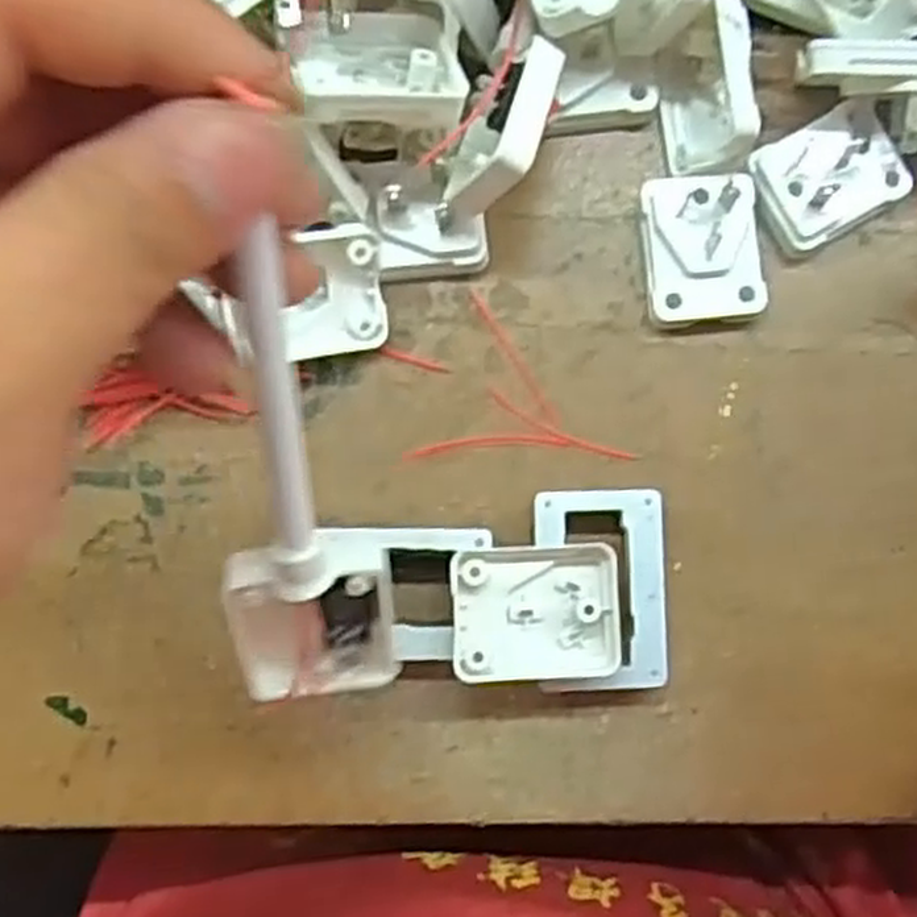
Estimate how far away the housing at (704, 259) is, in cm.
33.4
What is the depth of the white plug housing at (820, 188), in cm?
33.9
